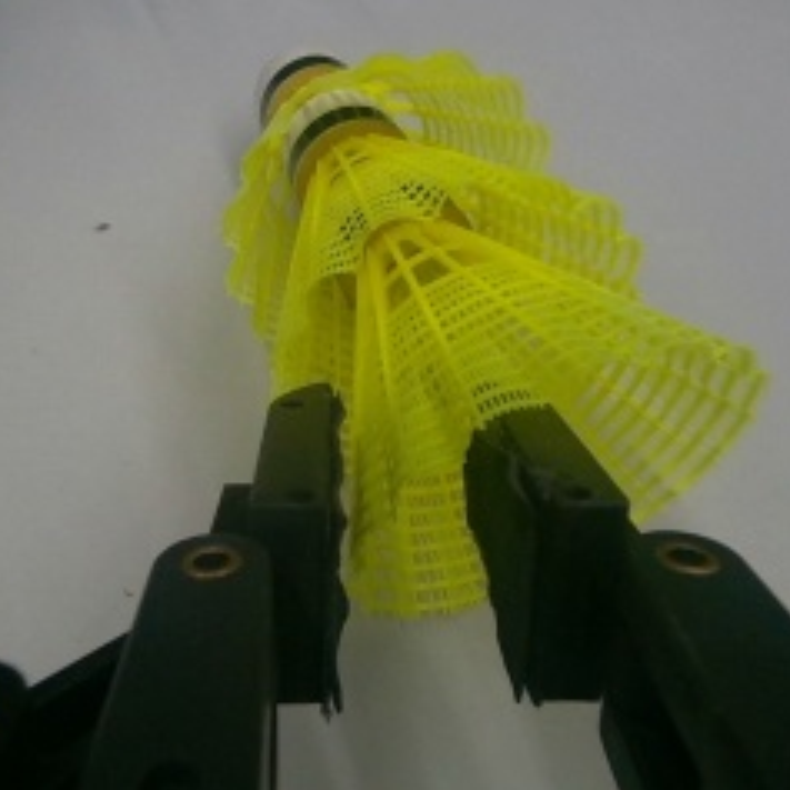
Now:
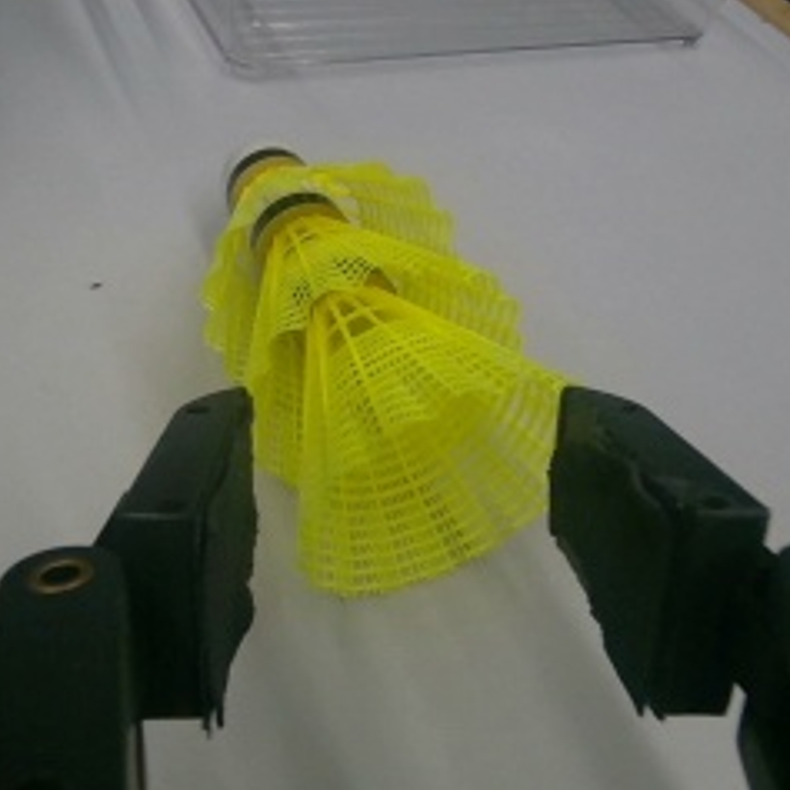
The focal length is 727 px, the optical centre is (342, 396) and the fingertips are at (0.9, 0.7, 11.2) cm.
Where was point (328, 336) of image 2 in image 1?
[386, 285]
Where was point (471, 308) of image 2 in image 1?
[570, 252]
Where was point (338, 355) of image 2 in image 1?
[402, 309]
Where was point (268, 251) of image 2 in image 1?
[309, 178]
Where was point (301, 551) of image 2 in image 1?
[350, 561]
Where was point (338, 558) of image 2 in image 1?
[396, 569]
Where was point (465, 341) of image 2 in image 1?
[581, 292]
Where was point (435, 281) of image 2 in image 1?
[521, 218]
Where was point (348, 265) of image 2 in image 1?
[416, 188]
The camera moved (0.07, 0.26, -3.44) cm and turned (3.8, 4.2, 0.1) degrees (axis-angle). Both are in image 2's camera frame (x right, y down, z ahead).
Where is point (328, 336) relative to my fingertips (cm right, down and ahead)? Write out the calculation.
Same point in image 1: (386, 285)
Lens distortion: small
Corrected for the turn = (386, 285) rotated by (-3.8, -4.2, -0.1) degrees = (332, 334)
Disparity in x = 332 − 328 = 4 px, too small to triangulate
Depth ≈ 14.3 cm
Right of the camera = (x − centre x) × depth / focal length = (328 − 342) × 14.3 / 727 = -0.3 cm
Down from the camera = (y − centre y) × depth / focal length = (336 − 396) × 14.3 / 727 = -1.2 cm
Offset = (right, down, depth) − fingertips = (-0.3, -1.2, 14.3) − (0.9, 0.7, 11.2) = (-1.2, -1.9, 3.1) cm
If I closed now, would that point be between the fingertips? no
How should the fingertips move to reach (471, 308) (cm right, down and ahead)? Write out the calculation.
Same point in image 1: (570, 252)
Lens distortion: small
Corrected for the turn = (570, 252) rotated by (-3.8, -4.2, -0.1) degrees = (510, 304)
Disparity in x = 510 − 471 = 39 px
Pixels from centre = 510 − 342 = 168 px
Depth = (focal length × move right − pixels from centre × move ahead) / disparity = (727 × 0.07 − 168 × (-3.44)) / 39 = (50.89 − (-577.92)) / 39 = 628.81 / 39 = 16.1 cm
Right of the camera = (x − centre x) × depth / focal length = (471 − 342) × 16.1 / 727 = 2.9 cm
Down from the camera = (y − centre y) × depth / focal length = (308 − 396) × 16.1 / 727 = -1.9 cm
Offset = (right, down, depth) − fingertips = (2.9, -1.9, 16.1) − (0.9, 0.7, 11.2) = (2.0, -2.6, 4.9) cm
If I closed now, would that point be between the fingertips? no
